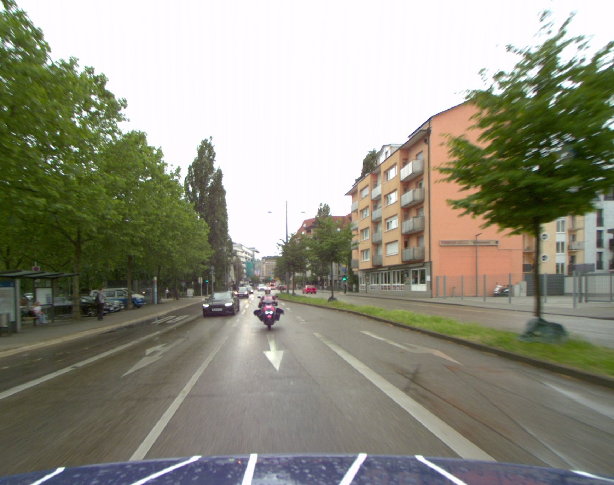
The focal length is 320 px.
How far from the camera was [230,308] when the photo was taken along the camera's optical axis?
18.3 m

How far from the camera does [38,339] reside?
1019cm

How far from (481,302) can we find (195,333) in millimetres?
22663

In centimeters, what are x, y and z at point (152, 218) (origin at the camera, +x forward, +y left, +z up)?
(1763, 886, 137)

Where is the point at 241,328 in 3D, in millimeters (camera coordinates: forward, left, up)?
(13155, 2862, -3689)

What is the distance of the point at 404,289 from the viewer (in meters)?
38.6

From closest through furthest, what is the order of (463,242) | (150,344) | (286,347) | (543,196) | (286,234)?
(543,196) → (286,347) → (150,344) → (463,242) → (286,234)

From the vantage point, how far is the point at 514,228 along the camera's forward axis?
8619 mm

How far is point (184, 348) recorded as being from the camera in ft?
29.0

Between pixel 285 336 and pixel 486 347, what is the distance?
560 centimetres

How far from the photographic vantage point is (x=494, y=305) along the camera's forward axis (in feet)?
78.5

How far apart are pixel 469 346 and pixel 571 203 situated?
3.42 metres

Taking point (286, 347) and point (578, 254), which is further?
point (578, 254)

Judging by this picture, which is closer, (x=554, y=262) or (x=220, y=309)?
(x=220, y=309)

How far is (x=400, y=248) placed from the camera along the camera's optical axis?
37637 millimetres

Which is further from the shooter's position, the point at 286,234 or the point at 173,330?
the point at 286,234

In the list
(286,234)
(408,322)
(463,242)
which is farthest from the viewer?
(286,234)

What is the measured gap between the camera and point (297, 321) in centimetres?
1512

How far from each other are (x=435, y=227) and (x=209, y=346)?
29.4 meters

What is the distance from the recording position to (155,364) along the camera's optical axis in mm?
6798

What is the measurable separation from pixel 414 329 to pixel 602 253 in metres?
52.6

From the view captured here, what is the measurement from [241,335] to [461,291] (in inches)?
1123

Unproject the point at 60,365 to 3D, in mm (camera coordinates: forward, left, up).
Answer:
(6653, 6030, -2947)
